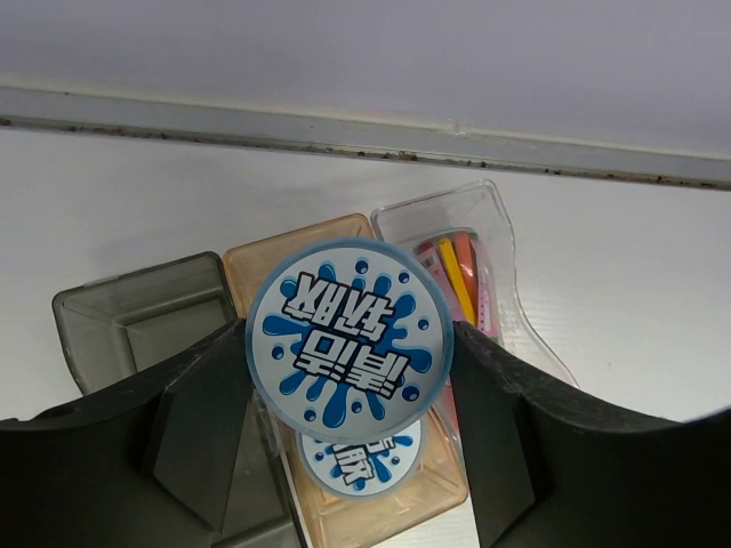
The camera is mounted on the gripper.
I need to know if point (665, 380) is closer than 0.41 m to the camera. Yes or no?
yes
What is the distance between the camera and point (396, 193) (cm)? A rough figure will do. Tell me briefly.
The estimated depth of point (396, 193) from the camera is 33 cm.
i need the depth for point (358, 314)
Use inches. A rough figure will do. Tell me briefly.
In camera coordinates, point (358, 314) has a depth of 5 in.
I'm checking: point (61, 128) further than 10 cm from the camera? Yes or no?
yes
